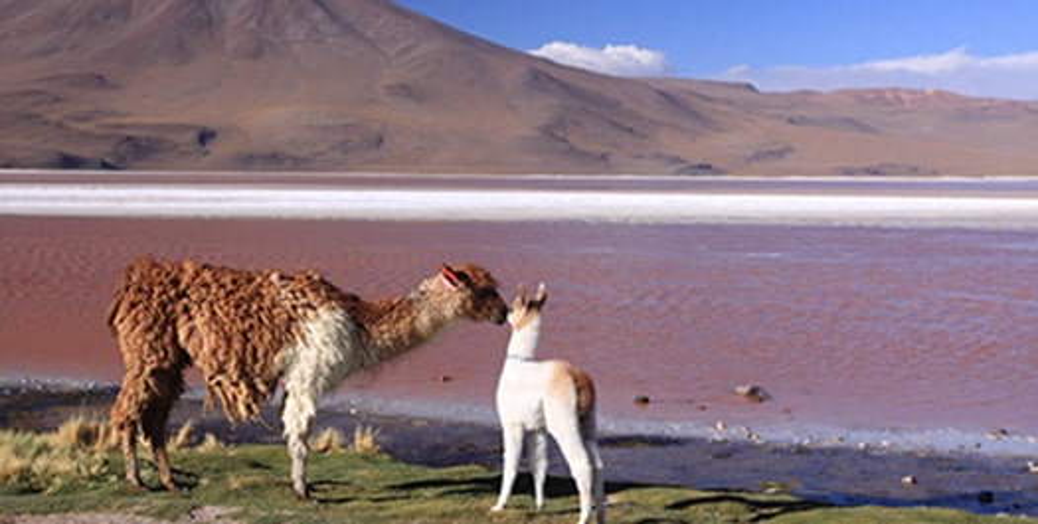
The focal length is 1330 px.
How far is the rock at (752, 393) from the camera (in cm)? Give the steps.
Opposite edges: (735, 387), (770, 398)
Actual size ≈ 35.5 cm
Size in the image = √((770 - 735)² + (398 - 387)²) = 37 px
Distance from the camera = focal length × actual size / size in the image = 1330 × 35.5 / 37 = 1276.1 cm
